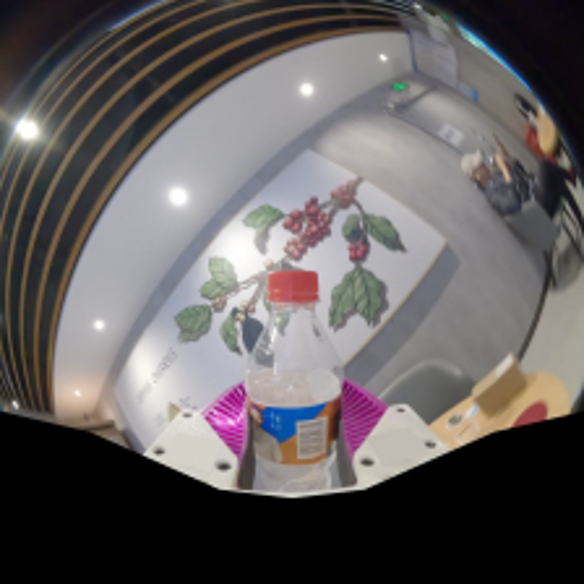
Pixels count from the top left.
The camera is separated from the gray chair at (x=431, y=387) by 79cm.
